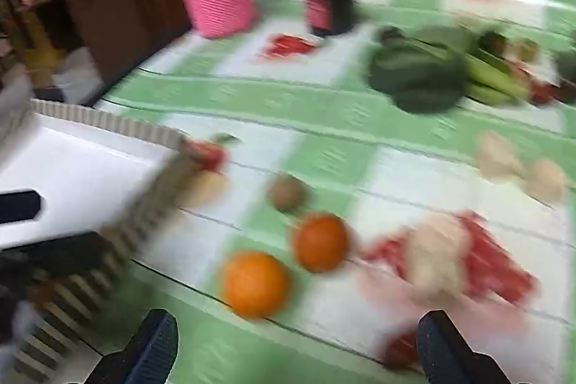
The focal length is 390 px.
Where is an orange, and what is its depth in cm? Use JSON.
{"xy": [254, 279], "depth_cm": 17.7}
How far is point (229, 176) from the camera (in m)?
0.266
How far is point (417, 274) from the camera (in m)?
0.174
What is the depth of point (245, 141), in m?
0.289
